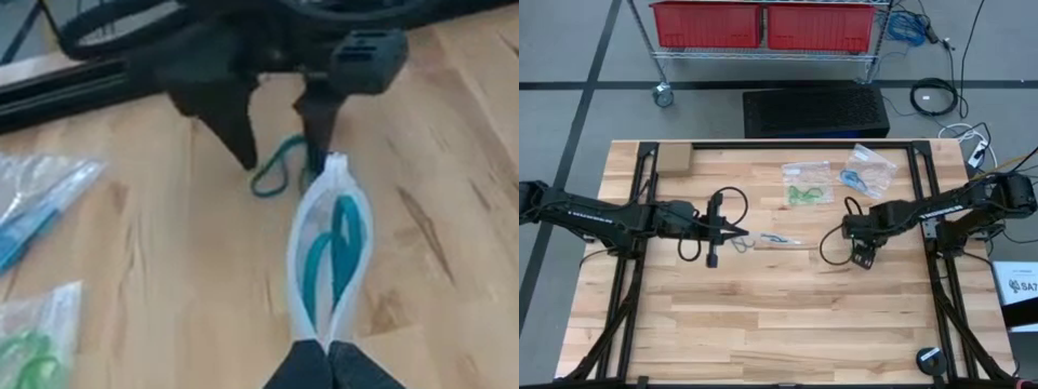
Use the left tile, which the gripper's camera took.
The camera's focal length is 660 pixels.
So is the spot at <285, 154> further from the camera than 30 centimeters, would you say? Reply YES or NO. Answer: YES
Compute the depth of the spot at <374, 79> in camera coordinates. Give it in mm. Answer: 385 millimeters, roughly.
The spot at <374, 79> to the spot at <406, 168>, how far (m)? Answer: They're about 0.089 meters apart.
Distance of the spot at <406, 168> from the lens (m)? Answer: Depth: 0.451 meters.
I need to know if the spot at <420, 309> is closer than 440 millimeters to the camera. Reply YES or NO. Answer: YES
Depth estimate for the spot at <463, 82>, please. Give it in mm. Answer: Maybe 521 millimeters.
